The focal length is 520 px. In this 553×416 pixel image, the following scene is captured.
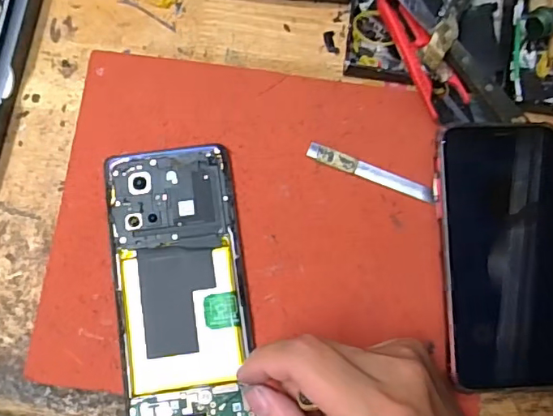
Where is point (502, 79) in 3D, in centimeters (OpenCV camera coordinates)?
(13.5, -7.6, 32.0)

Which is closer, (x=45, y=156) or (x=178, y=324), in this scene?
(x=178, y=324)

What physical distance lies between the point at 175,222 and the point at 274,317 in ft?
0.261

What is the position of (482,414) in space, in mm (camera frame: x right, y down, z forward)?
(117, 118, 292)

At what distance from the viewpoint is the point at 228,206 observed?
0.306 m

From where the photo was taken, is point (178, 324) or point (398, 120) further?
point (398, 120)

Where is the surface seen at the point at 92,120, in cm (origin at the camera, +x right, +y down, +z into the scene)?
(-11.2, -5.3, 32.1)

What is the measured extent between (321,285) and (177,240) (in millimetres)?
88

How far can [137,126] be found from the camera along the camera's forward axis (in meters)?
0.320

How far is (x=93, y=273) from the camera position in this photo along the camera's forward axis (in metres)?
0.301

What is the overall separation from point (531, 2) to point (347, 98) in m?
0.128

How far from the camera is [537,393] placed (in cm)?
29.3

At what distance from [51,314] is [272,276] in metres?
0.128

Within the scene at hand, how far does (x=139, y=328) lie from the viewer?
288mm

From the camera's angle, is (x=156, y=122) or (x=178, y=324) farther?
(x=156, y=122)

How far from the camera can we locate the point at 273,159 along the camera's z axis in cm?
31.9

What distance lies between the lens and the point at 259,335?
0.968 ft

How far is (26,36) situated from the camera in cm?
33.3

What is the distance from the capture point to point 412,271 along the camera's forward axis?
30.3 centimetres

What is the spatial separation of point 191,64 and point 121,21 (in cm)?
5.7

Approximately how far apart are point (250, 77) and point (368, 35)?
78mm
